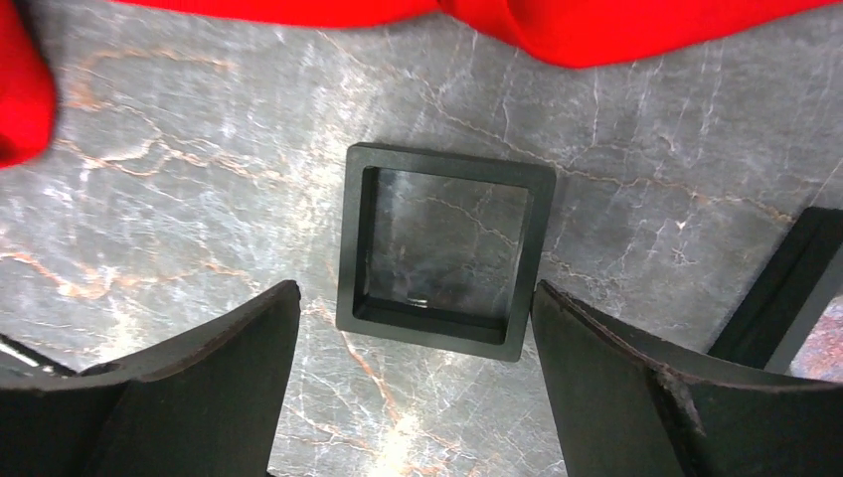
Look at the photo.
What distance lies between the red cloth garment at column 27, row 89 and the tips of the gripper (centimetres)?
It's 17.2 cm.
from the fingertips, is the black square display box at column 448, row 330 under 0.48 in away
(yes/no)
No
